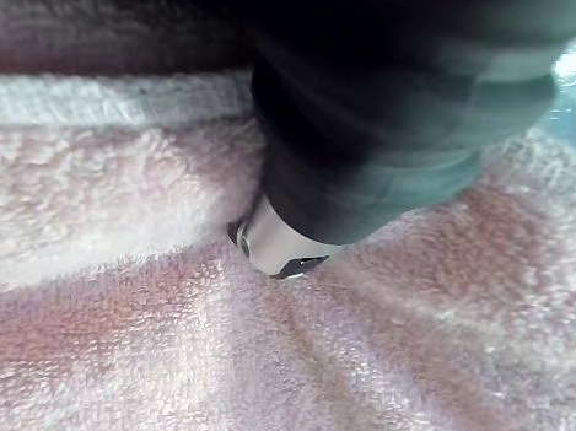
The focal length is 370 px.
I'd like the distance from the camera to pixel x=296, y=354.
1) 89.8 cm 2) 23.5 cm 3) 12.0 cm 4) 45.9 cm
3
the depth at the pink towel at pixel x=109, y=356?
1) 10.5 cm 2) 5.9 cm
1
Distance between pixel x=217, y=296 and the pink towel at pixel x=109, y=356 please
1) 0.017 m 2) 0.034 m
2
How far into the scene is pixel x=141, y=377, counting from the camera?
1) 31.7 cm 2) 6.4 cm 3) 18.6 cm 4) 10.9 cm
4
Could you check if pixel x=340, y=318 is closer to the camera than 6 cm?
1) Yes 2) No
2
